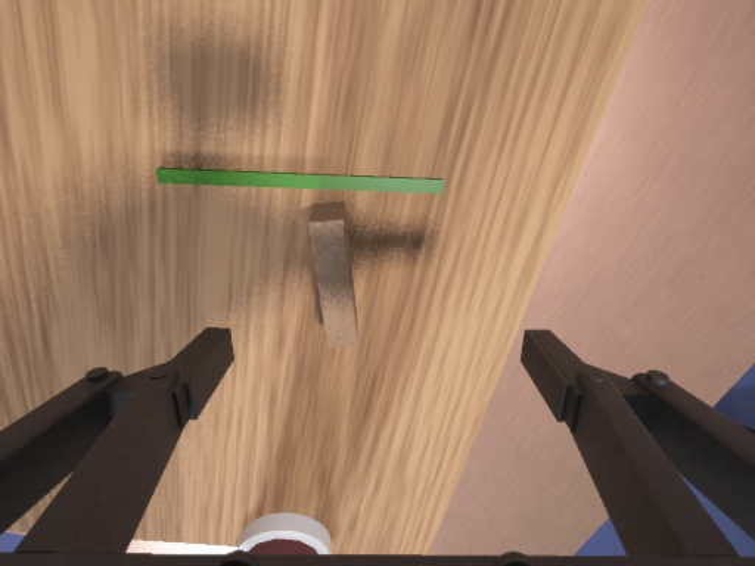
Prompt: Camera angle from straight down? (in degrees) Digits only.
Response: 25

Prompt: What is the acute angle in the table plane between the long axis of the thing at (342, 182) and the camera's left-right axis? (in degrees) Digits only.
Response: 3

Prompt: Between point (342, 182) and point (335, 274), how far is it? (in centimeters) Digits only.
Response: 6.0

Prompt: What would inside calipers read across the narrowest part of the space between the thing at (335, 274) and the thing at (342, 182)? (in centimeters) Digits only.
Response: 0.8

